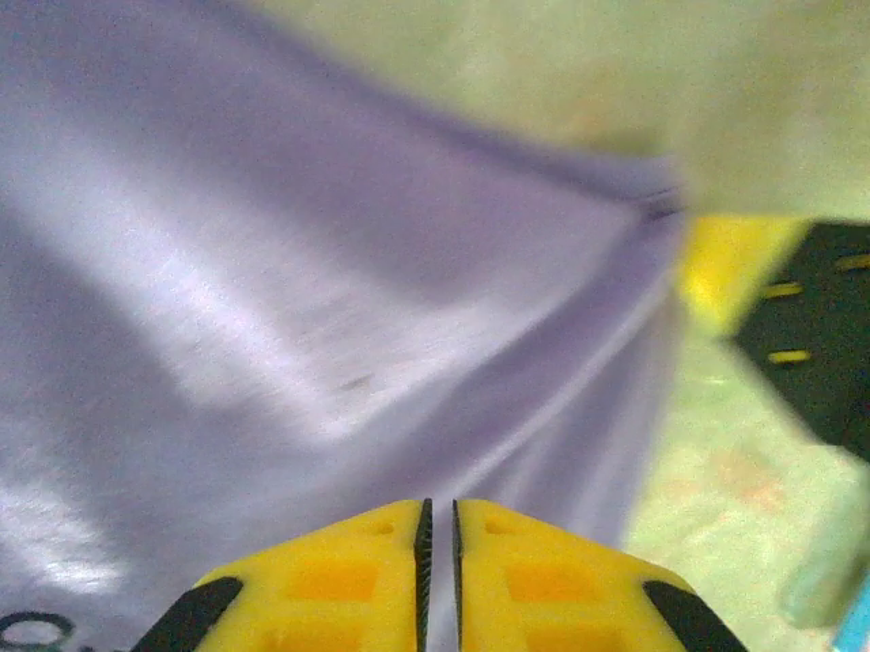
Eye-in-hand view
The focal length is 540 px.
How far is the cloth at pixel x=303, y=302 in front of your fingers, counting only the direction they point? I need it in cm. Answer: ~4.2 centimetres
In this wrist-cam shot, is the cloth at pixel x=303, y=302 right of the fingers? True or false? Answer: false
To aim at the cloth at pixel x=303, y=302, must I shift up or down in what my camera sees? Answer: up
